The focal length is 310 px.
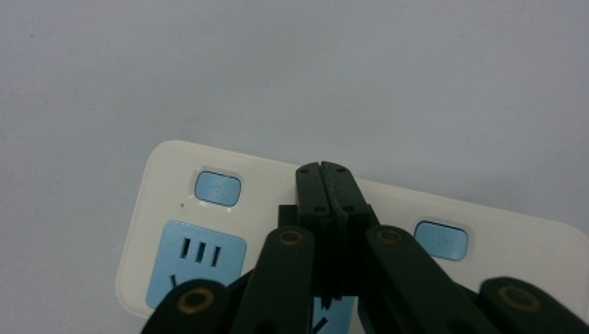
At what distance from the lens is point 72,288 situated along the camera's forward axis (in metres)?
0.151

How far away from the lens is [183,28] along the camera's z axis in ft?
0.532

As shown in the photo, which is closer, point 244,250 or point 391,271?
point 391,271

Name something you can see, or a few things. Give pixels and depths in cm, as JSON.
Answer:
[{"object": "power strip", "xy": [173, 209], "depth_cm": 11.9}]

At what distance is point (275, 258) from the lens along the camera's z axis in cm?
6.4

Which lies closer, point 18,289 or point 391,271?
point 391,271

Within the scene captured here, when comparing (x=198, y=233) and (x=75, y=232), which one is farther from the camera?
(x=75, y=232)

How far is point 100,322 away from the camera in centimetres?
14.7

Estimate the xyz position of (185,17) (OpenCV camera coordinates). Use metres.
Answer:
(-0.058, -0.080, 0.163)

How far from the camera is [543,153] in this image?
0.135 m

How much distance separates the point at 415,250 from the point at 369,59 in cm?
10.9

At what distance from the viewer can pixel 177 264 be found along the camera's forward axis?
0.116 meters

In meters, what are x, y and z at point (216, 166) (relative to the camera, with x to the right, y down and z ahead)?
(-0.030, 0.000, 0.120)

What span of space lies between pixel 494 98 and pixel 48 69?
23.2 cm

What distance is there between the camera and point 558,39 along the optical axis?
14.0 cm

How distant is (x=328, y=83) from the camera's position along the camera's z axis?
0.150 metres

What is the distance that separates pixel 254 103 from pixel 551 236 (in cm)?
13.1

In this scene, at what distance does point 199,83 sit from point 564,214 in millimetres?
180
